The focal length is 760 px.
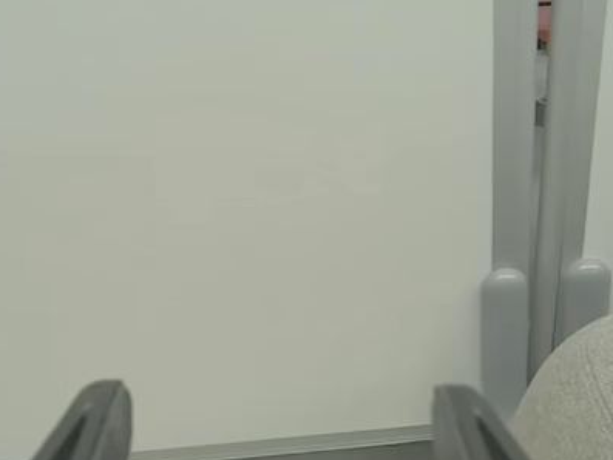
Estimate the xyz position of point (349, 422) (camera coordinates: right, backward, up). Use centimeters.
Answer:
(4.2, -71.5, -18.5)

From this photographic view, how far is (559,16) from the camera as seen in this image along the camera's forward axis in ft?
1.93

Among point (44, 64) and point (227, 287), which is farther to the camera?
point (227, 287)

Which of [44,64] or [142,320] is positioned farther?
[142,320]

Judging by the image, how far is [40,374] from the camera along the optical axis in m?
0.69

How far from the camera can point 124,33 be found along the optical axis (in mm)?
582

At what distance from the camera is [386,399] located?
706mm

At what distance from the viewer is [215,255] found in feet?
2.12

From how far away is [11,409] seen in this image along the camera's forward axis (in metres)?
0.70

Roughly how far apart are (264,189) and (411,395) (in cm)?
24.3

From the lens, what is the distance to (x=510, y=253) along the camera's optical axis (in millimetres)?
655

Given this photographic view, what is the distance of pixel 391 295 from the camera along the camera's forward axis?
0.67 meters

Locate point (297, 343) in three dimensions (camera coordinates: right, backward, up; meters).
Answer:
(-0.008, -0.682, -0.104)

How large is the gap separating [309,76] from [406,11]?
0.08 m

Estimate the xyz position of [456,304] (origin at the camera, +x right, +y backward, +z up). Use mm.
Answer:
(131, -672, -67)

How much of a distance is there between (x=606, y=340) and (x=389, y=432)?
1.239ft

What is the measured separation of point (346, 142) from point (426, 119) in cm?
6.4

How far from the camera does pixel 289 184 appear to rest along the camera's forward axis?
0.63 m

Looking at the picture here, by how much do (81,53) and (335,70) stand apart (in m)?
0.19

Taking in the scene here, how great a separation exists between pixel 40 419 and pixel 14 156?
26.1cm
